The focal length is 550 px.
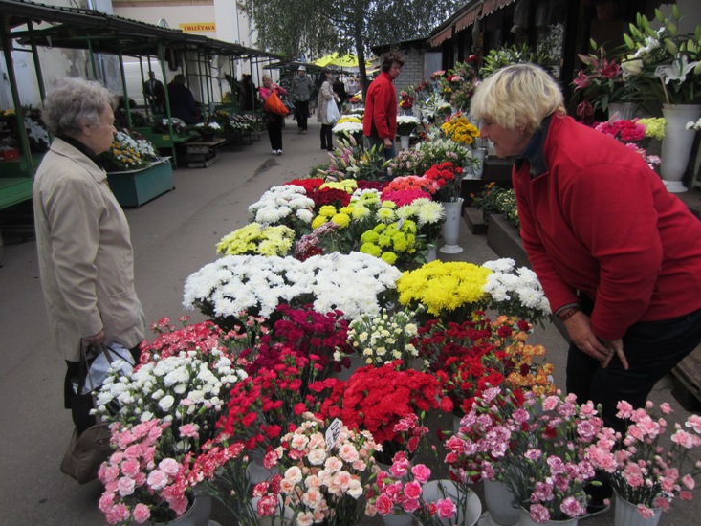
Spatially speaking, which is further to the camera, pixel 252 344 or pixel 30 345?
pixel 30 345

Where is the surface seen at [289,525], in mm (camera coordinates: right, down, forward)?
(-184, 793, 1667)

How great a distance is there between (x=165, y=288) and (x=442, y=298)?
11.3 ft

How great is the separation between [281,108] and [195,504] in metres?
11.0

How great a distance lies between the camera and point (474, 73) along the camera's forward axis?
32.2ft

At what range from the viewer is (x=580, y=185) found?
1595mm

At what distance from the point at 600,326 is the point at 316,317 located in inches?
48.4

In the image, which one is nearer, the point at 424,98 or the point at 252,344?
the point at 252,344

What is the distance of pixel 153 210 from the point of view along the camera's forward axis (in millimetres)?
8367

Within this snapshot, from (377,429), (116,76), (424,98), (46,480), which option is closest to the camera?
(377,429)

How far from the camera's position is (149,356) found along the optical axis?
90.0 inches

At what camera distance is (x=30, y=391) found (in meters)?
3.62

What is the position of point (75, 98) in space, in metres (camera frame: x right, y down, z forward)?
(-1.12, -0.67, 2.24)

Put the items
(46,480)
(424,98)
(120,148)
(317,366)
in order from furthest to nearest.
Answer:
1. (424,98)
2. (120,148)
3. (46,480)
4. (317,366)

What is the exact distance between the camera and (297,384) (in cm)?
196

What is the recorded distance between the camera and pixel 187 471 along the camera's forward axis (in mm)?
1735

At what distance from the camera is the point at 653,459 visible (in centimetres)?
170

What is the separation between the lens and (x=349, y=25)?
17067 mm

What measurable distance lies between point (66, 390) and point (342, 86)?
17.9 meters

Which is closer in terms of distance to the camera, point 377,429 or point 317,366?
point 377,429

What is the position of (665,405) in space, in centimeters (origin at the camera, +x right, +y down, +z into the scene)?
(92, 42, 159)

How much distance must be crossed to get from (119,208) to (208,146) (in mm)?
10473

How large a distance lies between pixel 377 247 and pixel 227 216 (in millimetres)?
4765
